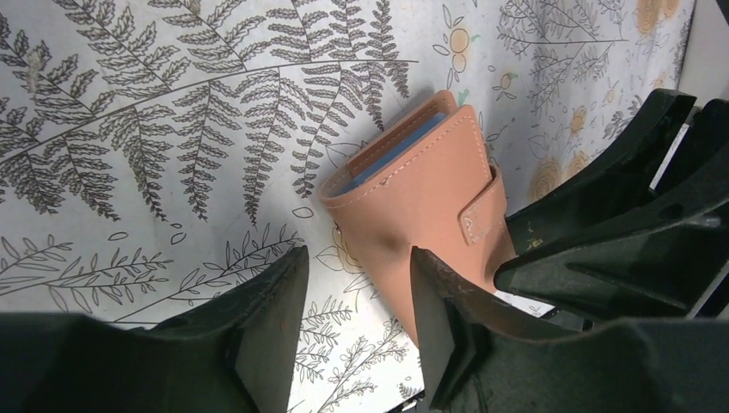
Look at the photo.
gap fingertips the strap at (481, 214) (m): 0.064
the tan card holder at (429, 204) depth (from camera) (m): 0.155
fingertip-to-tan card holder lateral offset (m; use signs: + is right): 0.029
